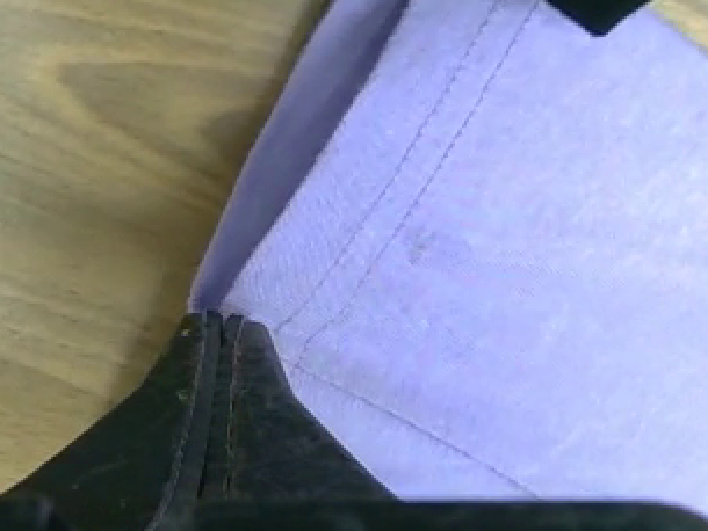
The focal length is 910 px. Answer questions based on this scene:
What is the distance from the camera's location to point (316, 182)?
170 millimetres

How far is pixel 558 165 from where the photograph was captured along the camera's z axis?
18.1 cm

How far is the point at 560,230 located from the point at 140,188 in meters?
0.083

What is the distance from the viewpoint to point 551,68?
0.566 feet

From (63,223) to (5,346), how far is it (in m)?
0.028

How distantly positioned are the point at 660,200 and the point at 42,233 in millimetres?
122

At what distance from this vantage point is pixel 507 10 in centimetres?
16.6

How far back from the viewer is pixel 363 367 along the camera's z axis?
18.7cm

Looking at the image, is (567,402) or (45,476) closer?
(45,476)

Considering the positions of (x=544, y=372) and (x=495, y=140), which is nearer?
(x=495, y=140)

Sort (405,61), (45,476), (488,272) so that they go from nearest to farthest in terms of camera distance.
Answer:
1. (45,476)
2. (405,61)
3. (488,272)

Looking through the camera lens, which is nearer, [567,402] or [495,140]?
[495,140]

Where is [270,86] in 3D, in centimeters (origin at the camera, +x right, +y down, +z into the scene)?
(-1.6, -3.3, 16.6)

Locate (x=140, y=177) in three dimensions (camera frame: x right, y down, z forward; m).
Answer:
(-0.040, -0.016, 0.166)

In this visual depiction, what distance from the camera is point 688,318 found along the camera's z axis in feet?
0.660

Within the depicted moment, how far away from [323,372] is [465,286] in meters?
0.033

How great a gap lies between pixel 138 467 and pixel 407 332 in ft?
0.349

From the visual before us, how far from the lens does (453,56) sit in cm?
16.7

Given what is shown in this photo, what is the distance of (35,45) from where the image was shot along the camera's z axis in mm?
154

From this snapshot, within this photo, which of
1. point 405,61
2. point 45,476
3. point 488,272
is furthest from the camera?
point 488,272

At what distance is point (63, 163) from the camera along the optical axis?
0.162 m

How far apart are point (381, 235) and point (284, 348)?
30 millimetres

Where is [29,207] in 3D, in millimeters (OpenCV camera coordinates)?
(-60, -11, 163)
